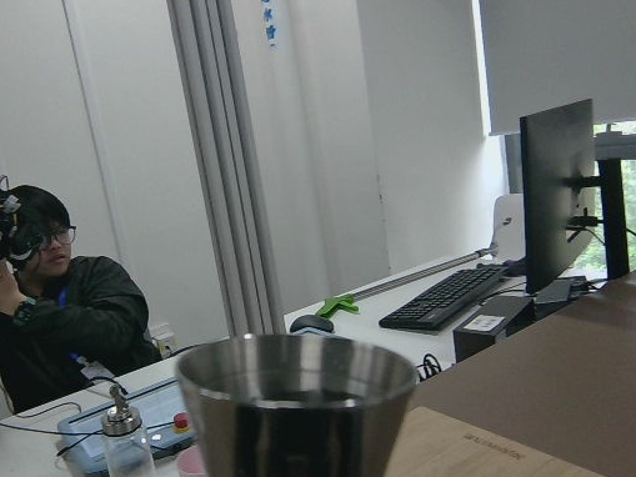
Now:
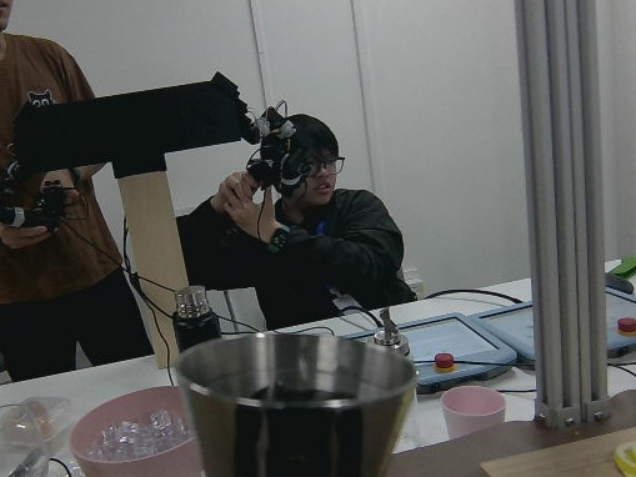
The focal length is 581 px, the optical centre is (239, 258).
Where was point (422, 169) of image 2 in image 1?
[163, 229]
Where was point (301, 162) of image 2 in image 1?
[30, 236]
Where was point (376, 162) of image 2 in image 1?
[118, 225]
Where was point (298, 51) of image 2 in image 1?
[27, 118]
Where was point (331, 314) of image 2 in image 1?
[80, 385]
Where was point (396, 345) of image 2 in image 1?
[130, 418]
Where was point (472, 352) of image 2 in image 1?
hidden
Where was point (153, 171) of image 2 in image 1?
out of view
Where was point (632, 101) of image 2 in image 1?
[324, 165]
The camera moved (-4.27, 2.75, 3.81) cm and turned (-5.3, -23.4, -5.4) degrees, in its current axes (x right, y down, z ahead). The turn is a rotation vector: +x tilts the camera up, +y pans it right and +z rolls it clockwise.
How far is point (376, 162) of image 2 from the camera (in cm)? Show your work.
In image 1: (118, 225)
Lens distortion: small
With the camera's turn undone = (118, 225) rotated by (5.3, 23.4, 5.4) degrees = (365, 170)
Parallax in x = 365 - 376 = -11 px
Pixels from centre = 365 - 239 = 126 px
Depth = (focal length * move right - pixels from centre * move ahead) / parallax = (581 * (-4.27) - 126 * 3.81) / (-11) = (-2480.87 - 480.06) / (-11) = -2960.93 / (-11) = 269.2 cm
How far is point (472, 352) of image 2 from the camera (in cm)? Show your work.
In image 1: hidden, so can't triangulate
Depth ~ 96.7 cm
